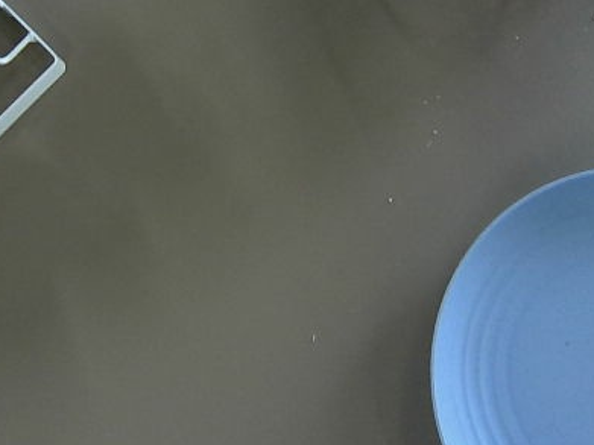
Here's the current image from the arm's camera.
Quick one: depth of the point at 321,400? 407 mm.
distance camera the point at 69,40 441 mm.
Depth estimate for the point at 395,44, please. 429 mm.
